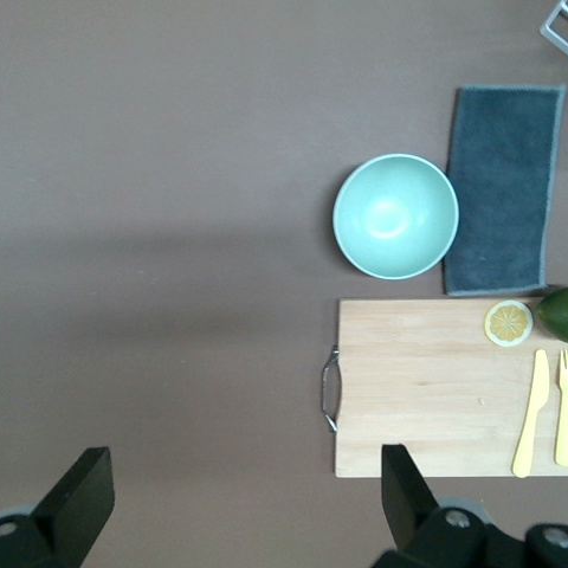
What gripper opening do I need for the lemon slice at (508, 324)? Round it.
6 cm
